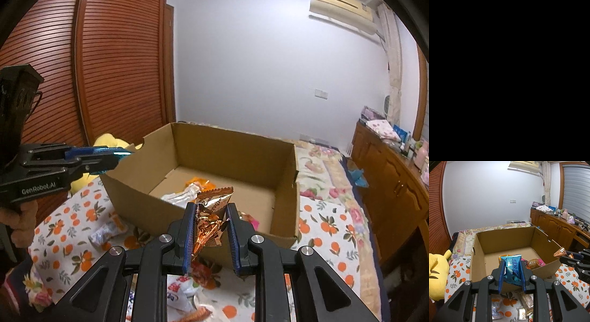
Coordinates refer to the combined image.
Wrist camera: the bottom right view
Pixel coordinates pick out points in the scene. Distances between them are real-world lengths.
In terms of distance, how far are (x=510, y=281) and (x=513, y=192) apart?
2170mm

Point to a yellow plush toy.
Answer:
(435, 272)

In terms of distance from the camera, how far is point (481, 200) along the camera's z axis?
1641 mm

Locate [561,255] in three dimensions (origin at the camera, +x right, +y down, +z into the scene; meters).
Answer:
(0.125, 0.034, 0.150)

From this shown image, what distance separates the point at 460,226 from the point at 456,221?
0.594 feet

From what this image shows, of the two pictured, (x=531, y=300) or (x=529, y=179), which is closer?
(x=531, y=300)

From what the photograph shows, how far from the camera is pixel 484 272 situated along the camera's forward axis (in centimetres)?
27.6

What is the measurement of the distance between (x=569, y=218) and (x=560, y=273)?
138.7 centimetres

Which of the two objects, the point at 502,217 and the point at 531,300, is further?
the point at 502,217

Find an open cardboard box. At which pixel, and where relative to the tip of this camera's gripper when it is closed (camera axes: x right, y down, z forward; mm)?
(545,270), offset (102, 47, 67)

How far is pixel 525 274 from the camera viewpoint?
7.7cm

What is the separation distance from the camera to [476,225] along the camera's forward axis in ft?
6.39

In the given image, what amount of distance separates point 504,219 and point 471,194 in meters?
1.19

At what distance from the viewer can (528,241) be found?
0.43 m

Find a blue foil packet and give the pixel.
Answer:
(512,266)

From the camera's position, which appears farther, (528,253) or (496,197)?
(496,197)

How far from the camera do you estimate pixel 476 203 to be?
5.379ft

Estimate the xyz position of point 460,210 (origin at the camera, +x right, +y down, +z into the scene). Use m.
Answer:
(-1.271, -0.809, 1.567)

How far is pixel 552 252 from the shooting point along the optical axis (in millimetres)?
286

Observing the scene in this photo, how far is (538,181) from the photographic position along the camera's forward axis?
5.517ft
